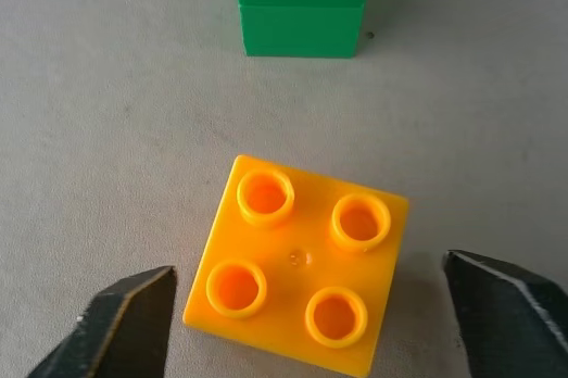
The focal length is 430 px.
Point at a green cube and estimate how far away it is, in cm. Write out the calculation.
Position in the image: (302, 22)
Edges: (241, 24), (361, 24)
Size in pixels = 361 - 241 = 120 px
Actual size: about 3.1 cm
Depth = focal length * actual size / size in pixels = 430 * 3.1 / 120 = 11.1 cm
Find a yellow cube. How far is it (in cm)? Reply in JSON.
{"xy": [298, 262], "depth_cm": 8.3}
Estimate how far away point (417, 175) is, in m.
0.107
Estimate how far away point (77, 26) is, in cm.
12.2
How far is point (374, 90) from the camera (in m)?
0.113
